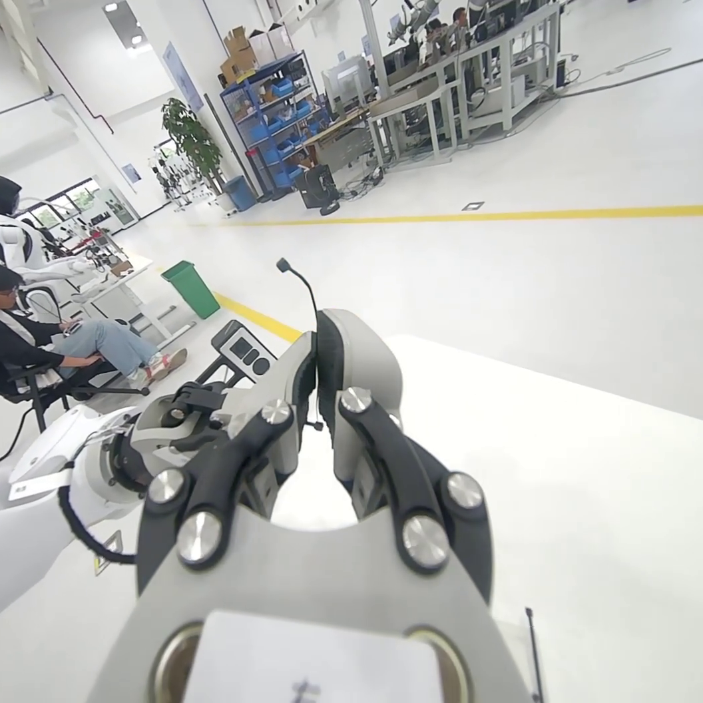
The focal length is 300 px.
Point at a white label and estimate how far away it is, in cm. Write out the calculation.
Pixel: (249, 658)
Opposite edges: (196, 656), (435, 656)
Size in the image = 435 - 196 = 239 px
Physical size ≈ 3.5 cm
Distance = focal length × physical size / size in the image = 300 × 3.5 / 239 = 4.4 cm
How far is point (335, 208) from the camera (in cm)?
350.7
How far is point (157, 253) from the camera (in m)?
4.904
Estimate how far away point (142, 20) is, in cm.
396.5
